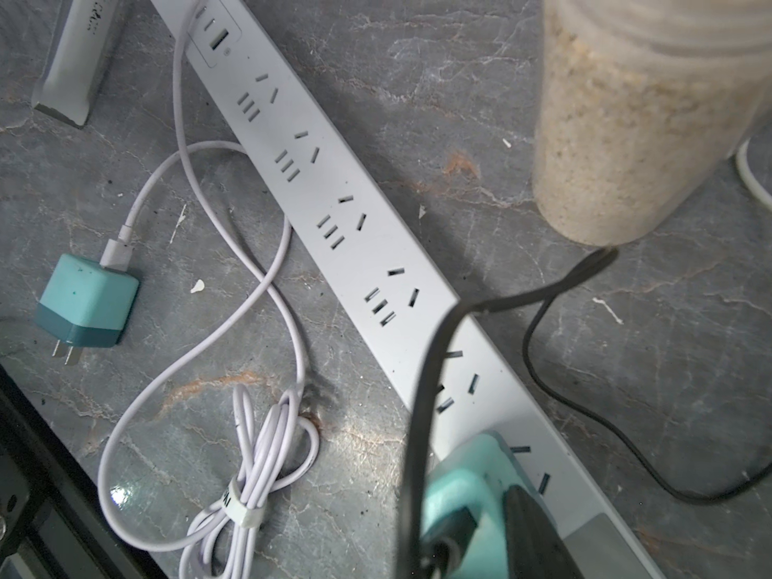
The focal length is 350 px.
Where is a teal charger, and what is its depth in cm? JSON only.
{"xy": [85, 304], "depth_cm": 19.1}
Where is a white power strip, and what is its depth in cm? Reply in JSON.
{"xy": [388, 284], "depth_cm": 16.6}
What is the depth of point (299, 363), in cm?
17.7
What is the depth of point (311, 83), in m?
0.204
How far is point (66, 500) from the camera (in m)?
0.200
